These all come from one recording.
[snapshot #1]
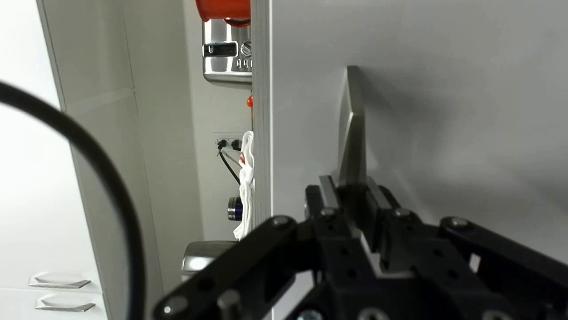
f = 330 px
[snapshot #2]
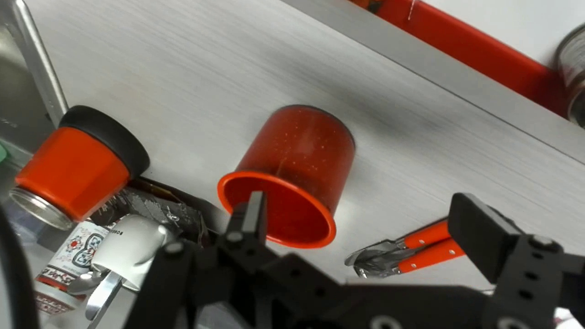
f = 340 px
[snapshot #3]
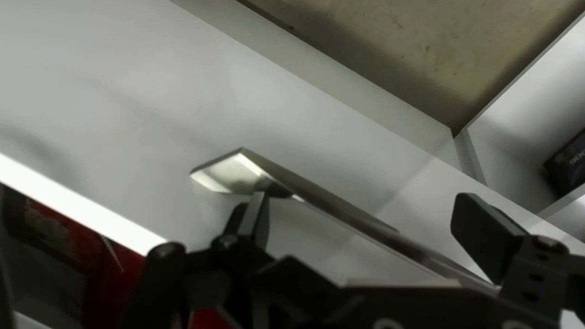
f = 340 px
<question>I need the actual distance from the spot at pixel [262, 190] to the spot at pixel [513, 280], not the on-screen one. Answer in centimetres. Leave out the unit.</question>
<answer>10.6</answer>
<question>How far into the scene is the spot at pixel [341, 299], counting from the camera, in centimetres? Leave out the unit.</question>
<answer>8.2</answer>
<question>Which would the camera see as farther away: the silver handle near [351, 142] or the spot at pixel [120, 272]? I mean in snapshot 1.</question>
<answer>spot at pixel [120, 272]</answer>
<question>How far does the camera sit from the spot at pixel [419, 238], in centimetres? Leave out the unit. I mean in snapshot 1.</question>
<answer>10.5</answer>
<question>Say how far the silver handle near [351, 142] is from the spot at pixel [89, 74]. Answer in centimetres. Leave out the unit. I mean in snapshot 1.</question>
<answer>87.7</answer>
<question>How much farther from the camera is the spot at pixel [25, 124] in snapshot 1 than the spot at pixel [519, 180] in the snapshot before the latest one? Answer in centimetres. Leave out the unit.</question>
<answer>51.1</answer>
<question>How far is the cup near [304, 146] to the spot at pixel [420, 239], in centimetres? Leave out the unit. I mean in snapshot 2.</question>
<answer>16.4</answer>
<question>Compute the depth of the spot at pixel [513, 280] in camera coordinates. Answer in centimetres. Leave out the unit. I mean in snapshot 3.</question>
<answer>9.0</answer>
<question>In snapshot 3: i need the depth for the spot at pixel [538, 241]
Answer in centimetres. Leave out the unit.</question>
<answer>11.5</answer>
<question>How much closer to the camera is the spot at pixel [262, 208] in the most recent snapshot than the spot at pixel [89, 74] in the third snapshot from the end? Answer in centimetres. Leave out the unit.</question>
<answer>67.8</answer>
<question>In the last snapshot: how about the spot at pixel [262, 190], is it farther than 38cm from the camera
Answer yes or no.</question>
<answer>No</answer>
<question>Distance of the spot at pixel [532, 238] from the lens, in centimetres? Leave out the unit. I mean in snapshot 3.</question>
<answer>11.8</answer>
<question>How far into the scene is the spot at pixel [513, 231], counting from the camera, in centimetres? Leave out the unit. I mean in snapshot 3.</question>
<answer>12.5</answer>
